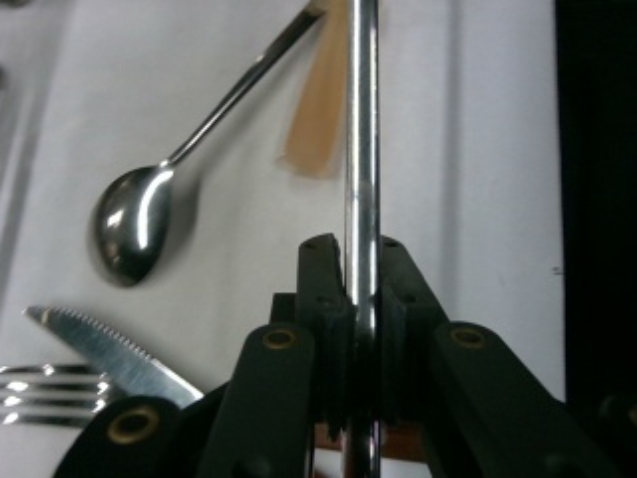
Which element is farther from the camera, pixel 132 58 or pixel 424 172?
pixel 132 58

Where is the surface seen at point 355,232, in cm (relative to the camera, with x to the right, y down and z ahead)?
(0.7, -0.1, 8.7)

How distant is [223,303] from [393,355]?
0.335 ft

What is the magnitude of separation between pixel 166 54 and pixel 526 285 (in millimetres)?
179

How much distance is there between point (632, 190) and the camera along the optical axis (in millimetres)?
210

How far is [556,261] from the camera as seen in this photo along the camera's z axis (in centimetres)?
15.6

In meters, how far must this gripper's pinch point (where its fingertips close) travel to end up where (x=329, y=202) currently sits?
0.06

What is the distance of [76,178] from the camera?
0.19 meters

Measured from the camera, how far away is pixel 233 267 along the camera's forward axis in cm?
16.9

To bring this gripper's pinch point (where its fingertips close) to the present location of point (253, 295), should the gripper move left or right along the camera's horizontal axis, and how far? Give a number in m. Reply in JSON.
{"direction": "left", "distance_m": 0.033}

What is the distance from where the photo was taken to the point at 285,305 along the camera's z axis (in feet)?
0.29

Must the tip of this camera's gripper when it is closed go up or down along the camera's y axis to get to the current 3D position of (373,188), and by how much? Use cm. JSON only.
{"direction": "up", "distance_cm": 1.8}

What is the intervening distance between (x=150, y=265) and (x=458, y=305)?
118mm

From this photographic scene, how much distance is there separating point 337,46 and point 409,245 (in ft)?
0.27

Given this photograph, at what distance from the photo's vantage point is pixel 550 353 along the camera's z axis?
0.15 m

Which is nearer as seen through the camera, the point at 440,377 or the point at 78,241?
the point at 440,377

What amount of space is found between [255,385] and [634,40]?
279 millimetres

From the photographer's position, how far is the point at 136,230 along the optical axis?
16.8 centimetres

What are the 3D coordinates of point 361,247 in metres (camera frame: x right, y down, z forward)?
(0.009, 0.002, 0.087)

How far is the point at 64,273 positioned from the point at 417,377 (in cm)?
15.9

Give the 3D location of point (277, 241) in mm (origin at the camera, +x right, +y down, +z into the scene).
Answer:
(-16, 1, 169)

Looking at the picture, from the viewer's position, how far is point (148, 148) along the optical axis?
0.18 meters

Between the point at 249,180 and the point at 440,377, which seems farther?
the point at 249,180

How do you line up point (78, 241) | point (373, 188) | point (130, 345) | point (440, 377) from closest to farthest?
point (440, 377)
point (373, 188)
point (130, 345)
point (78, 241)

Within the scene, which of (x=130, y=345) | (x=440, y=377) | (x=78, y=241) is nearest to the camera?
(x=440, y=377)

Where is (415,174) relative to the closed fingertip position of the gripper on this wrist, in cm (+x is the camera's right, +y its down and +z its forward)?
(3.0, -3.3, 5.5)

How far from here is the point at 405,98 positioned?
0.18 meters
